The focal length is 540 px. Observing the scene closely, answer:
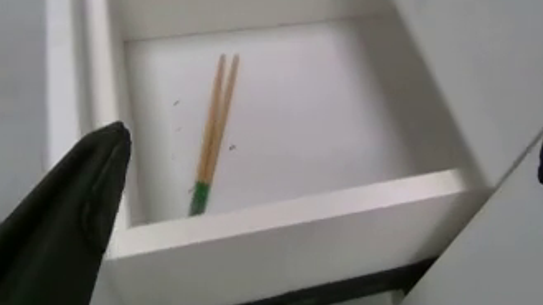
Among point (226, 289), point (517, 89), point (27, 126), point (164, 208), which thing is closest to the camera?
point (517, 89)

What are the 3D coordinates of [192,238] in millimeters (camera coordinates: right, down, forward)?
(-46, 50, 313)

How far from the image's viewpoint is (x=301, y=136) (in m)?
0.515

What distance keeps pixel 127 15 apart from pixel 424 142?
1.041 ft

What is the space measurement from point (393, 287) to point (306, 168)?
13.1 centimetres

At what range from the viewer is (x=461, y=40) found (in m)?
0.298

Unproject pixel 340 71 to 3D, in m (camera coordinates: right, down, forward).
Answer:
(0.072, -0.084, 0.557)

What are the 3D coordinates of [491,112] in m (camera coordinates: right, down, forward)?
(0.117, -0.021, 0.280)

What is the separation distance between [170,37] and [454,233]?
35.3 centimetres

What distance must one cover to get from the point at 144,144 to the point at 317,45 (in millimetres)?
211

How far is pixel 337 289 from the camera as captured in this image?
0.427m

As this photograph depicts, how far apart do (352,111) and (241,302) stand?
8.68 inches

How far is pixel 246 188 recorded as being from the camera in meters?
0.483

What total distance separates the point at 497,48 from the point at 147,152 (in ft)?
1.091

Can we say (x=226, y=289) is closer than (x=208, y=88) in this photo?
Yes

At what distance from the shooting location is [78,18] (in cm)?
38.1

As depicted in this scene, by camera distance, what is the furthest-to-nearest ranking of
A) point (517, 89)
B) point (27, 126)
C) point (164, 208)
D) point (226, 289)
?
point (27, 126), point (164, 208), point (226, 289), point (517, 89)

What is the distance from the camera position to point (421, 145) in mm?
509

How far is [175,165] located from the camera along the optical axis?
495 millimetres

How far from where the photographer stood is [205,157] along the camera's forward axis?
50.0 centimetres

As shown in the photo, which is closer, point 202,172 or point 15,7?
point 202,172

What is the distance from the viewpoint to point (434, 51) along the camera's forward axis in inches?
12.98

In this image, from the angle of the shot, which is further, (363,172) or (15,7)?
(15,7)
